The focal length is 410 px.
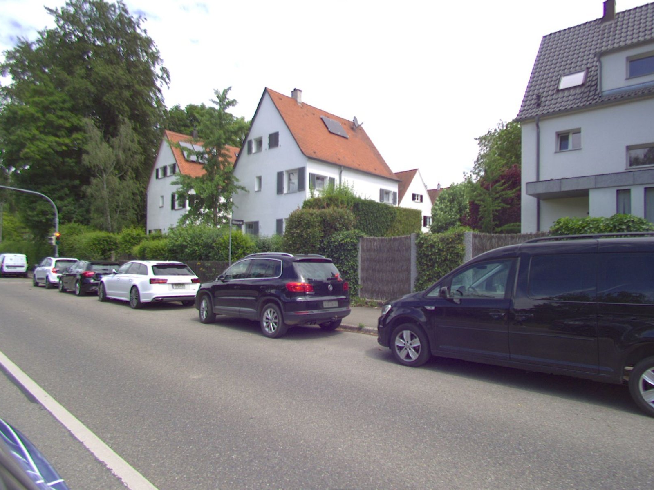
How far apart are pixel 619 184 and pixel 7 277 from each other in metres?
38.5

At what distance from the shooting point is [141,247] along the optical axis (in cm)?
2365

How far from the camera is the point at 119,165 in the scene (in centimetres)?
3528

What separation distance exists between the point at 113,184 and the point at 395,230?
88.8 ft

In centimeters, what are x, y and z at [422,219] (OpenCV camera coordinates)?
(426, -110, 1806)

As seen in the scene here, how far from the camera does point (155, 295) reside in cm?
1212

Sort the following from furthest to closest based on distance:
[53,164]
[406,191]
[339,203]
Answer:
[406,191] > [53,164] > [339,203]

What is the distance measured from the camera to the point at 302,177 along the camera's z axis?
23464 millimetres

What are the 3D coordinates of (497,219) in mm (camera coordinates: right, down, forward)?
(10328, -1482, 24220)

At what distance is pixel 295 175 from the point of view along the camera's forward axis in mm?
27111

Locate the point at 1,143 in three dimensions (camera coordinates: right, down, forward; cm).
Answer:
(-2912, -889, 3785)

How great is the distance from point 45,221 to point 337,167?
25924 millimetres

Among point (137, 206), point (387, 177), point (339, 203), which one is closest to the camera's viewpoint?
point (339, 203)

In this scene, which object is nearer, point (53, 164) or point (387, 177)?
point (387, 177)

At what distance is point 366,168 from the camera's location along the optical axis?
1107 inches

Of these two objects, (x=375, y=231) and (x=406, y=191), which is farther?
(x=406, y=191)

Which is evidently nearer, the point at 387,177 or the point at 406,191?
the point at 387,177

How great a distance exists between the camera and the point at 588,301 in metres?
4.37

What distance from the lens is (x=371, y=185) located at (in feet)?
91.0

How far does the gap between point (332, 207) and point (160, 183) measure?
90.3ft

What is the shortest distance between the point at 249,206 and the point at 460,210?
57.7ft

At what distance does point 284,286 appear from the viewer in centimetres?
783

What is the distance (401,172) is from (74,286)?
133 ft
